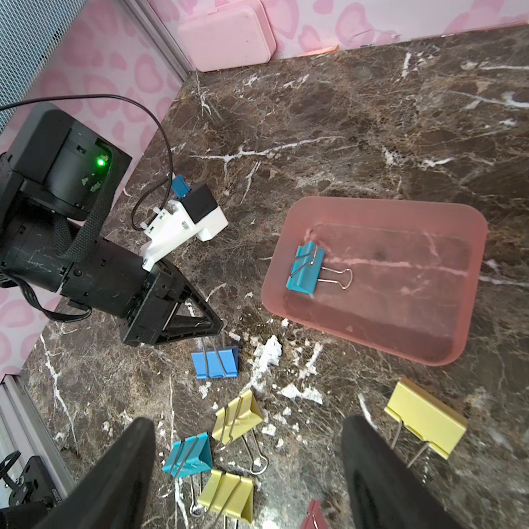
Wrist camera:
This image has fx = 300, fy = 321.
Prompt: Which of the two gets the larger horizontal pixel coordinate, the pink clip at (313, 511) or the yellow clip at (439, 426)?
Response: the yellow clip

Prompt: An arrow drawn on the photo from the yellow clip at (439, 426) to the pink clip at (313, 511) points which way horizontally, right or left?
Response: left

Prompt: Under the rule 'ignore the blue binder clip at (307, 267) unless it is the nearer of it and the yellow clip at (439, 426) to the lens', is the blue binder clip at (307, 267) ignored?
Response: yes

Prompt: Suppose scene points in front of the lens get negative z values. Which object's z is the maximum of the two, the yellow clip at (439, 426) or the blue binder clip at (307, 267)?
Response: the yellow clip

